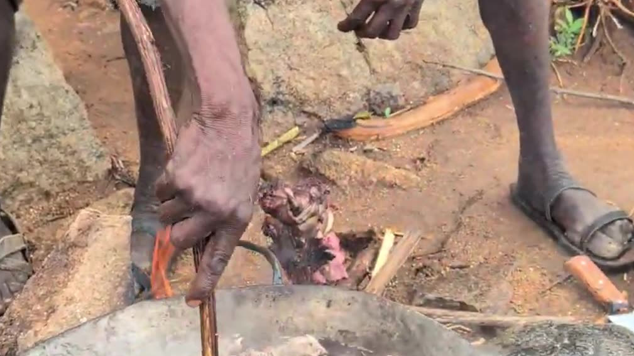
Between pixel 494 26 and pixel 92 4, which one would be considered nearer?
pixel 494 26

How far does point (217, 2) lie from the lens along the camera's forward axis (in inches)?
57.3

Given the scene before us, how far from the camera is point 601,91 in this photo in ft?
13.2

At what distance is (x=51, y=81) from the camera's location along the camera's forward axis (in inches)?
132

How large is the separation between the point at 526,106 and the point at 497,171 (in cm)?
61

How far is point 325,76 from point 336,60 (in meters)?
0.09

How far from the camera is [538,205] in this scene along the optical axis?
3.11 meters

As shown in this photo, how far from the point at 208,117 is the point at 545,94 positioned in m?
1.77

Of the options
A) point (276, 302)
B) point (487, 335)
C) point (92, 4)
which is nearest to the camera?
point (276, 302)

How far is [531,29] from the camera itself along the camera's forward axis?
2.78m

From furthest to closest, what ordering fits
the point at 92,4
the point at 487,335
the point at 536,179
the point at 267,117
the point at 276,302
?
the point at 92,4
the point at 267,117
the point at 536,179
the point at 487,335
the point at 276,302

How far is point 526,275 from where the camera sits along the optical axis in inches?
116

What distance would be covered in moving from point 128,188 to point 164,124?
2.07m

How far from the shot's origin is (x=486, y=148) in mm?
3657

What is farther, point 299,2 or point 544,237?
point 299,2

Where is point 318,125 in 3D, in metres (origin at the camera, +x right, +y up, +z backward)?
(0.00, 0.21, -3.79)

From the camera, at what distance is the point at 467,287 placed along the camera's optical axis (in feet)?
9.35

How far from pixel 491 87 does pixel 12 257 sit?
2087 mm

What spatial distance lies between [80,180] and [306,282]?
1267 mm

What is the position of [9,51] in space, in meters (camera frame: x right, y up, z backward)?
(-0.86, 0.36, -2.68)

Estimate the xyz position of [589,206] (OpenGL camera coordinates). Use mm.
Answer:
(857, -91, -3010)

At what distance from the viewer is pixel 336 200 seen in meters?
3.35
